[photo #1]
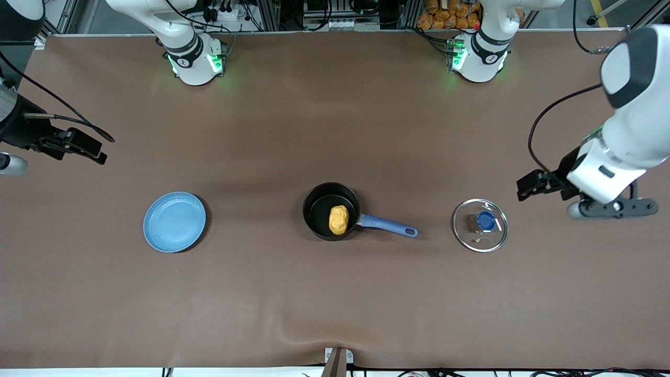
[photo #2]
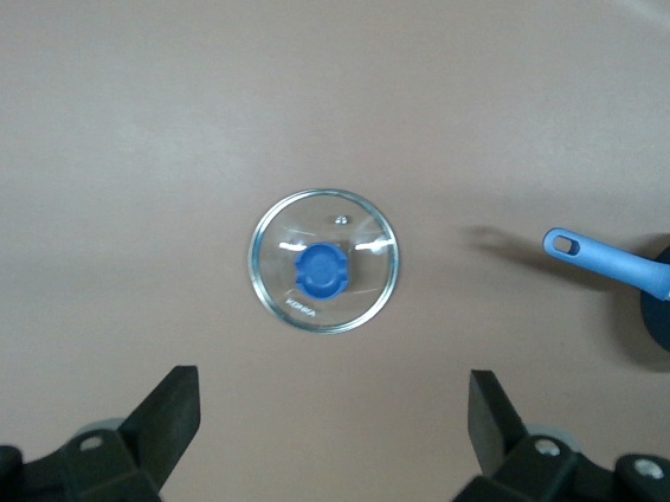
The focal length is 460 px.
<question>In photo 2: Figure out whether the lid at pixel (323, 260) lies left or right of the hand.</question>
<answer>left</answer>
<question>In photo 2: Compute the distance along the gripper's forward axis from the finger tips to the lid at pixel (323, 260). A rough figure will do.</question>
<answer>~32 cm</answer>
